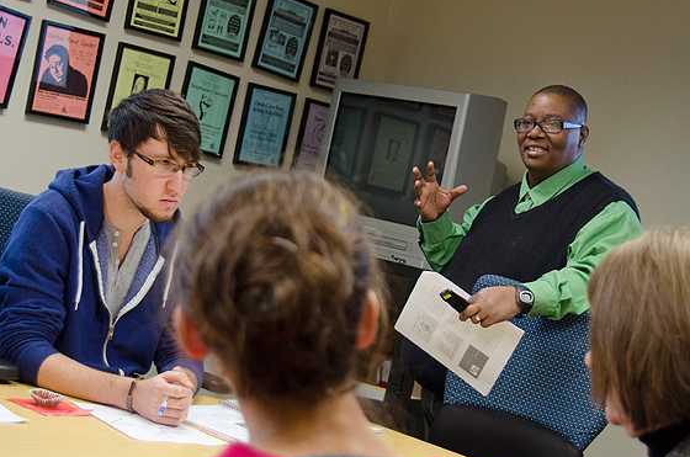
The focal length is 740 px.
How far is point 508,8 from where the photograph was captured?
12.5ft

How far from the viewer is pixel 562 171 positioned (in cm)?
249

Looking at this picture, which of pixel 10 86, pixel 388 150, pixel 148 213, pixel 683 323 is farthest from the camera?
pixel 388 150

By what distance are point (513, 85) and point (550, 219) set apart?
5.01 ft

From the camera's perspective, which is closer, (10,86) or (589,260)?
(589,260)

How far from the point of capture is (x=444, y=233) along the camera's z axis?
264 centimetres

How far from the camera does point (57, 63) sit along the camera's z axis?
119 inches

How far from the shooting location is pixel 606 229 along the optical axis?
7.27 ft

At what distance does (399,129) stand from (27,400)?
7.82 ft

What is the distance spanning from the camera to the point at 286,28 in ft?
12.5

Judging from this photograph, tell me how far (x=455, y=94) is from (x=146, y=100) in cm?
182

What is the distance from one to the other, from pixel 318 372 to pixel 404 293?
2.29 meters

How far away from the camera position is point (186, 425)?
4.81 ft

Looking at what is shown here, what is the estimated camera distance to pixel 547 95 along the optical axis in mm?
2536

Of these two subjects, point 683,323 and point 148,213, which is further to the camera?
point 148,213

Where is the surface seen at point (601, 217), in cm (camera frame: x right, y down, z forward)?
(77, -3, 224)

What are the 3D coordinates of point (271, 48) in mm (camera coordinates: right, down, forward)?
(-374, -917, 3784)

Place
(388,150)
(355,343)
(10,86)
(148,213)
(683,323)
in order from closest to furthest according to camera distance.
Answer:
(355,343) < (683,323) < (148,213) < (10,86) < (388,150)

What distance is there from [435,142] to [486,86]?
65cm

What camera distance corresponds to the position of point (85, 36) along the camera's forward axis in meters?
3.09

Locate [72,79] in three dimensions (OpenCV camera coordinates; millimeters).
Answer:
(-1141, -623, 3084)

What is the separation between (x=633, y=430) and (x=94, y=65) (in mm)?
2809

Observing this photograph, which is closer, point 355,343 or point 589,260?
point 355,343
